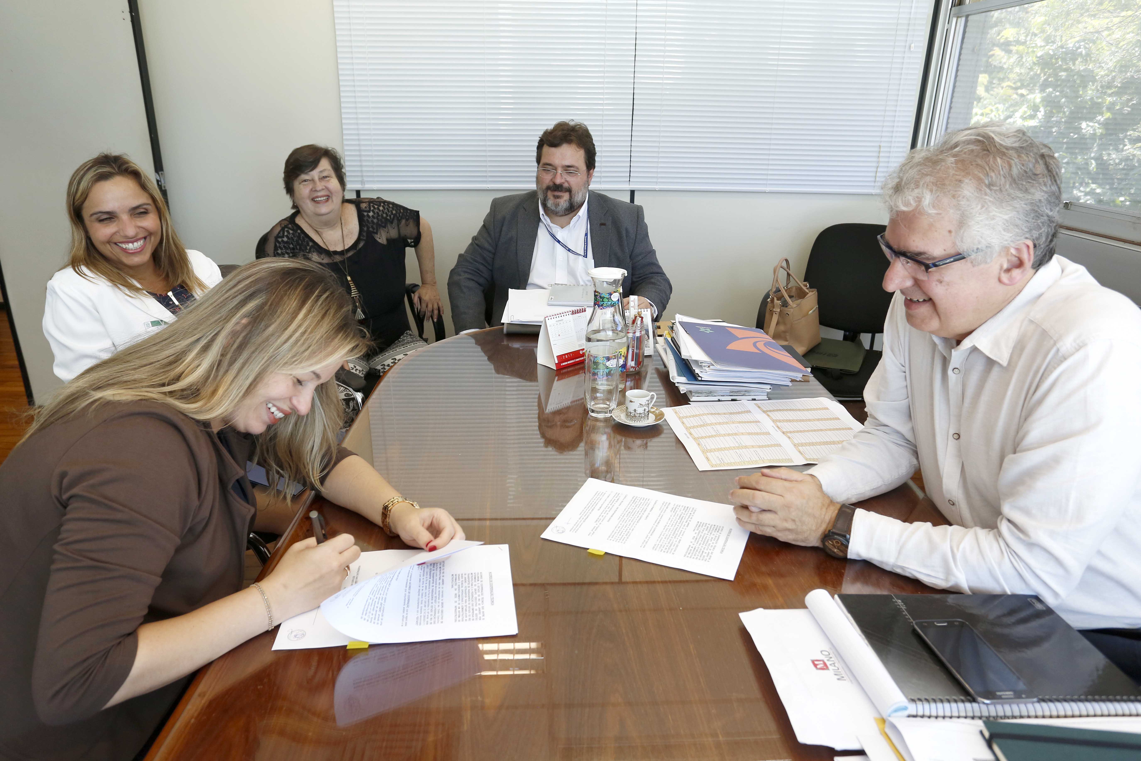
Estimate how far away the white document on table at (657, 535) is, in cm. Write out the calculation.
Edges: (562, 509), (744, 549)
Physical span ≈ 31.0 cm
Span in pixels = √((744 − 562)² + (549 − 509)²) = 186 px
Focal length ≈ 720 px
Depth = focal length × physical span ÷ span in pixels = 720 × 31.0 ÷ 186 = 120.0 cm
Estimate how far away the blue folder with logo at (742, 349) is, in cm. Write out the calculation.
Edges: (678, 321), (806, 372)
Physical span ≈ 36.3 cm
Span in pixels = √((806 − 678)² + (372 − 321)²) = 138 px
Depth = focal length × physical span ÷ span in pixels = 720 × 36.3 ÷ 138 = 189.4 cm
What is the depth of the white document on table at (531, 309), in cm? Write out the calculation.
Edges: (505, 307), (570, 307)
Physical span ≈ 21.8 cm
Span in pixels = 570 − 505 = 65 px
Depth = focal length × physical span ÷ span in pixels = 720 × 21.8 ÷ 65 = 241.5 cm
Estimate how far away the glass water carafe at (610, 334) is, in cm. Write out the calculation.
Edges: (606, 267), (606, 416)
Physical span ≈ 35.0 cm
Span in pixels = 416 − 267 = 149 px
Depth = focal length × physical span ÷ span in pixels = 720 × 35.0 ÷ 149 = 169.1 cm
